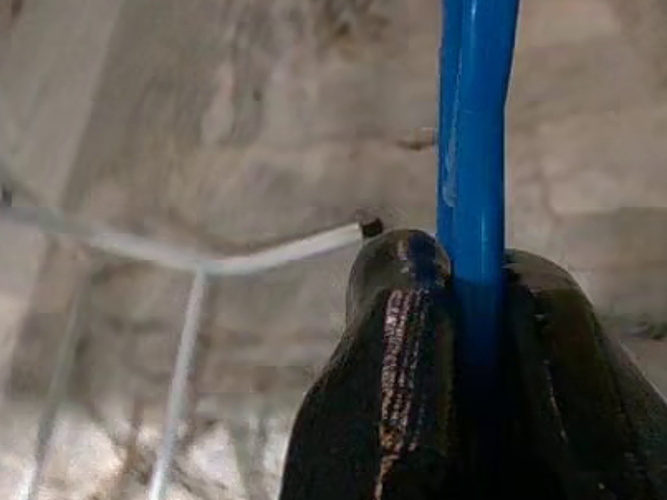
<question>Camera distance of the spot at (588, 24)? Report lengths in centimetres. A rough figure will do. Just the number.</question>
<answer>93</answer>
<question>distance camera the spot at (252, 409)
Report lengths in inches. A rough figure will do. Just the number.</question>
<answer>38</answer>
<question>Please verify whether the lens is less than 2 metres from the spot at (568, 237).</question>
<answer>Yes.</answer>
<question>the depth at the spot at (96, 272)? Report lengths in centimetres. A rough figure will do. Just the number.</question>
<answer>124</answer>
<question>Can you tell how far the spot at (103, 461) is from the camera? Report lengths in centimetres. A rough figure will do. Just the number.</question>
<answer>106</answer>
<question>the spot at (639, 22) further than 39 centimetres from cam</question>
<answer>Yes.</answer>
